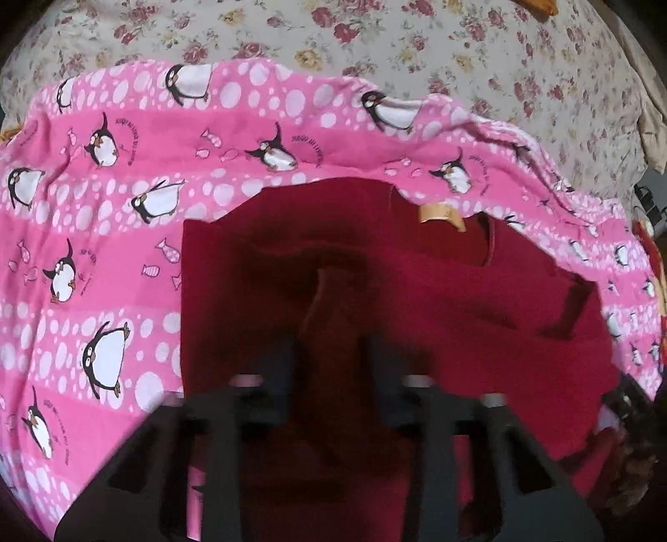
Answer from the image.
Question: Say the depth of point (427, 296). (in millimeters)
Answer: 147 millimeters.

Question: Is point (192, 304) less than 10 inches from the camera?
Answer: Yes.

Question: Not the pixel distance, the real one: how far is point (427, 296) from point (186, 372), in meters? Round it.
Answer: 0.14 meters.

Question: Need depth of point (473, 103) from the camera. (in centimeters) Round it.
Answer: 21 centimeters.

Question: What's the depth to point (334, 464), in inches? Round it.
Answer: 3 inches.

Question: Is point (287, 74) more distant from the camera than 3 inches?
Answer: Yes.

